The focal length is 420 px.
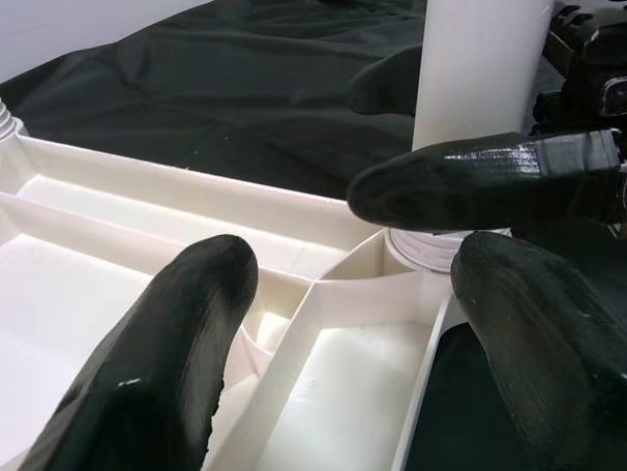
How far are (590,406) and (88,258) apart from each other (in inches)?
10.11

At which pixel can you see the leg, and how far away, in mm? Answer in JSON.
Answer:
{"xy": [482, 54], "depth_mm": 126}

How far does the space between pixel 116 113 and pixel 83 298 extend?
0.756ft

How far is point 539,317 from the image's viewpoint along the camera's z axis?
67 millimetres

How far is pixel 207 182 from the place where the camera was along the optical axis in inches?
9.57

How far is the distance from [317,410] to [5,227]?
23.0 cm

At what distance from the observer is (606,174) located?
11.1 centimetres

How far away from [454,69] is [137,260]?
187 millimetres

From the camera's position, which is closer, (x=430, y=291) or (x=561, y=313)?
(x=561, y=313)

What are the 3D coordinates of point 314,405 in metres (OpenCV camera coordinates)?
(0.000, 0.071, 0.178)

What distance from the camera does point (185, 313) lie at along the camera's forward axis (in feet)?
0.224

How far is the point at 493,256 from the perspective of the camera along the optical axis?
0.279ft

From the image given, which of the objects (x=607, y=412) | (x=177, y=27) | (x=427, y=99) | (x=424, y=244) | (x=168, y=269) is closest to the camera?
(x=607, y=412)

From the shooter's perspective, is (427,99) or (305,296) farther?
(305,296)

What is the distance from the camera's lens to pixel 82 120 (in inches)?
15.45

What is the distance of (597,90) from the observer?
126mm

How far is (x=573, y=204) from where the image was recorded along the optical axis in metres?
0.116

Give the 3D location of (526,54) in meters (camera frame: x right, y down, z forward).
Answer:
(0.064, -0.055, 0.126)
